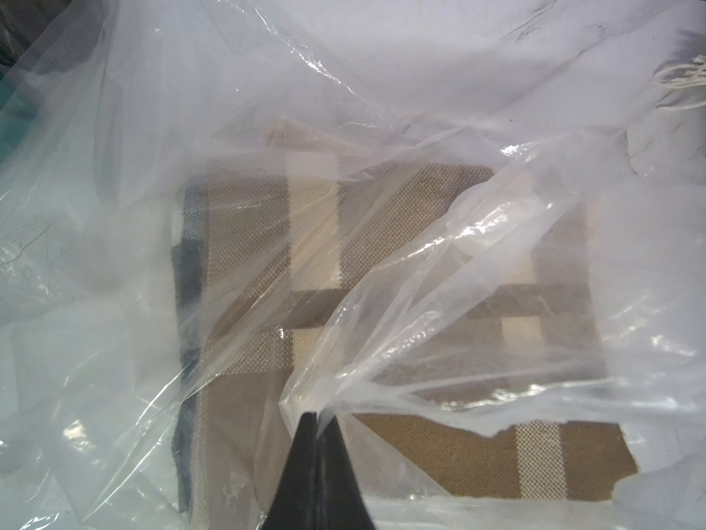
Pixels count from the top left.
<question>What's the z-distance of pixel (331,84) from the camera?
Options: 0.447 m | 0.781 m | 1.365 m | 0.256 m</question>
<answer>0.256 m</answer>
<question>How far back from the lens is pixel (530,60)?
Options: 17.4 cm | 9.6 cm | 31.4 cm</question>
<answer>31.4 cm</answer>
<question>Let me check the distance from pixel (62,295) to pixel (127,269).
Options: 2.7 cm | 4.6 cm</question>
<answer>4.6 cm</answer>
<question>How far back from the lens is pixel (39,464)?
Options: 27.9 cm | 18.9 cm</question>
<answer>18.9 cm</answer>
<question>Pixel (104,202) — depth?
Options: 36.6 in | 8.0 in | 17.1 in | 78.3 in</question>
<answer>8.0 in</answer>
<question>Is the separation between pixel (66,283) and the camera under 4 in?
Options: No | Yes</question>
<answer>No</answer>
